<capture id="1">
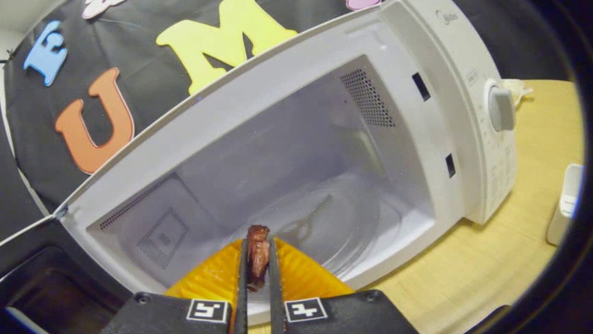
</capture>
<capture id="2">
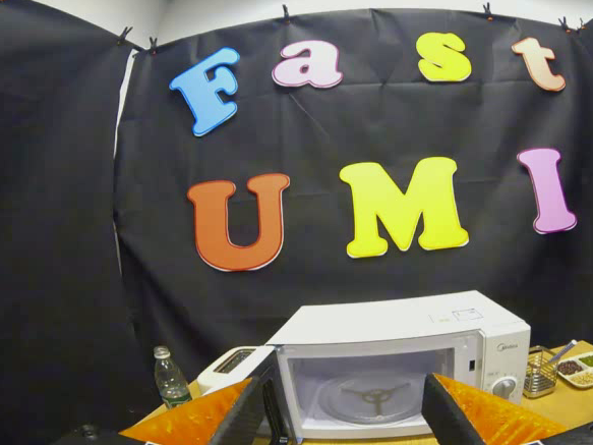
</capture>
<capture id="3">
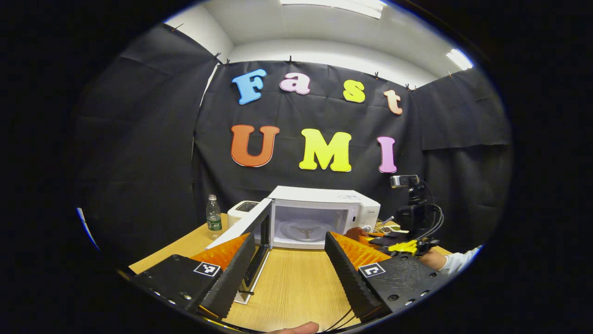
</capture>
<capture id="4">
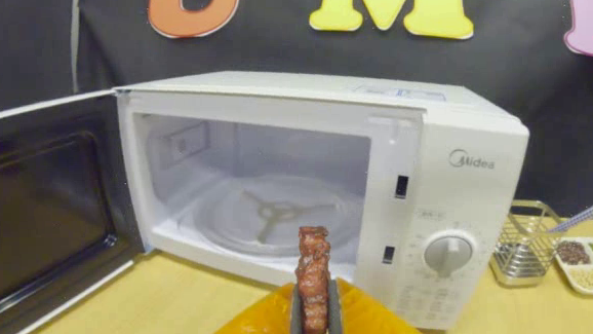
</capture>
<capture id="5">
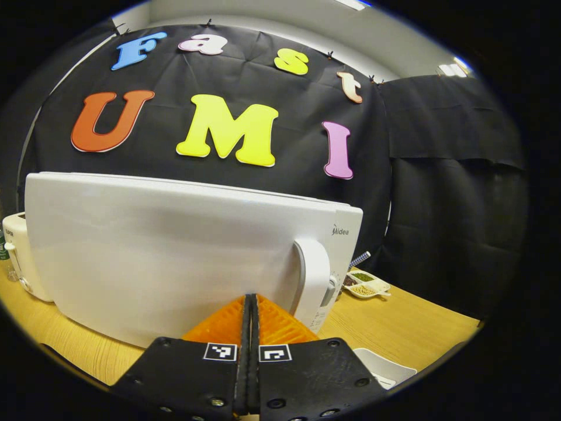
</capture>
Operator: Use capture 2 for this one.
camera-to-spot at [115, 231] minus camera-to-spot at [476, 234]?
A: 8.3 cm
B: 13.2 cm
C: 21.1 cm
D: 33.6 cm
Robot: B: 13.2 cm
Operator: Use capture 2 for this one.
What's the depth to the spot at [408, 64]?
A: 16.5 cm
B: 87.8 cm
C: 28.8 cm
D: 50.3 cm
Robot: B: 87.8 cm
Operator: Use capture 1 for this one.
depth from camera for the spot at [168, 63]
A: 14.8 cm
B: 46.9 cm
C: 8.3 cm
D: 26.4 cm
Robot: B: 46.9 cm
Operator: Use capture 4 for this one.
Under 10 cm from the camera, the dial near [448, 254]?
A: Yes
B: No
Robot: B: No
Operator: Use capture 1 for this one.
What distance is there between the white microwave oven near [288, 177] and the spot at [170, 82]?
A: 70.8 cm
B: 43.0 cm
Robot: B: 43.0 cm
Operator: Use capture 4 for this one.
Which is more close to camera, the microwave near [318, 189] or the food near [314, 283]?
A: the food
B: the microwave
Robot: A: the food
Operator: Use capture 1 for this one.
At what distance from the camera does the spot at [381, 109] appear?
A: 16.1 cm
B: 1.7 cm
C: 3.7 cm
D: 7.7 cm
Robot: A: 16.1 cm
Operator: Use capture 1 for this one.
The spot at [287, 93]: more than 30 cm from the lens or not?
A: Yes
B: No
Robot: B: No
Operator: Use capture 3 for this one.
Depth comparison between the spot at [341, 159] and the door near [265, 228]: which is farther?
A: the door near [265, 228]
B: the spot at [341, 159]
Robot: B: the spot at [341, 159]
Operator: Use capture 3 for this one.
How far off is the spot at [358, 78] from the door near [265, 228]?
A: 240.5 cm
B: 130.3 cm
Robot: B: 130.3 cm
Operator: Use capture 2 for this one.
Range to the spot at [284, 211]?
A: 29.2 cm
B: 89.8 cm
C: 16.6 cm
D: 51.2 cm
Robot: B: 89.8 cm
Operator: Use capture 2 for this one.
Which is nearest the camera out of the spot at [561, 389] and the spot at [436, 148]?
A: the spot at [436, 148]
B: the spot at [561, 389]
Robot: B: the spot at [561, 389]
